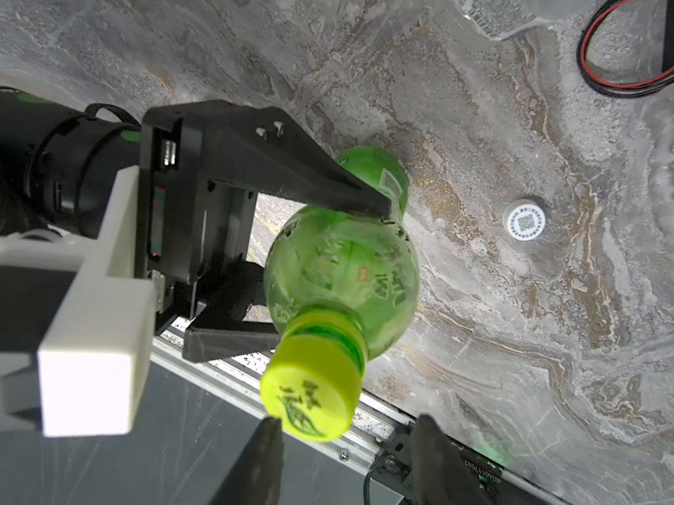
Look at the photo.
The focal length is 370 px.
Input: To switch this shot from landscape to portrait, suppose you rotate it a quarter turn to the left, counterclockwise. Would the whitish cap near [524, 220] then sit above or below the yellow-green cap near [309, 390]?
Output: above
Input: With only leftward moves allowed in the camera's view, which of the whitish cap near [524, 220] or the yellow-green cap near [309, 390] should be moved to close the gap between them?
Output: the whitish cap
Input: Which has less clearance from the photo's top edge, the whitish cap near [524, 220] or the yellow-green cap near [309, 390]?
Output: the whitish cap
